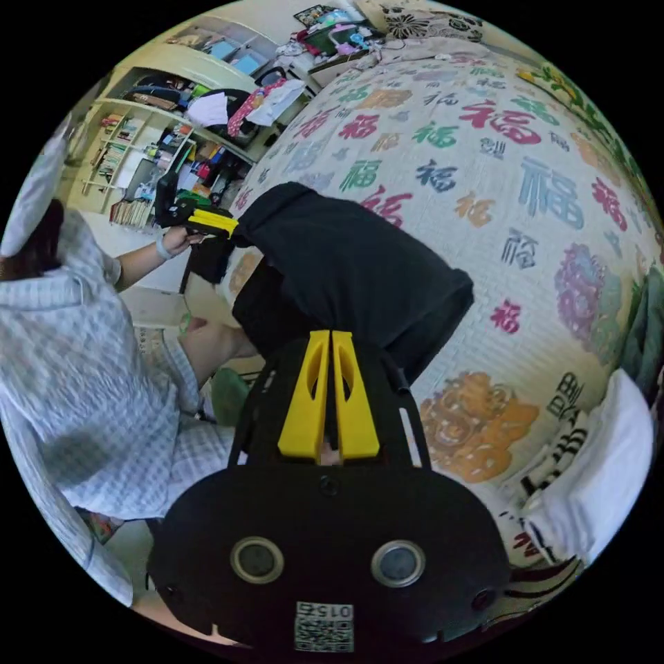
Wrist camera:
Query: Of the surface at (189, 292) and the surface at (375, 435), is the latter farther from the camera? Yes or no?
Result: no
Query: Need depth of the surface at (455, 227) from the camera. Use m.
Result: about 0.268 metres
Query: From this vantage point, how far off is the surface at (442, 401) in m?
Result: about 0.279 metres
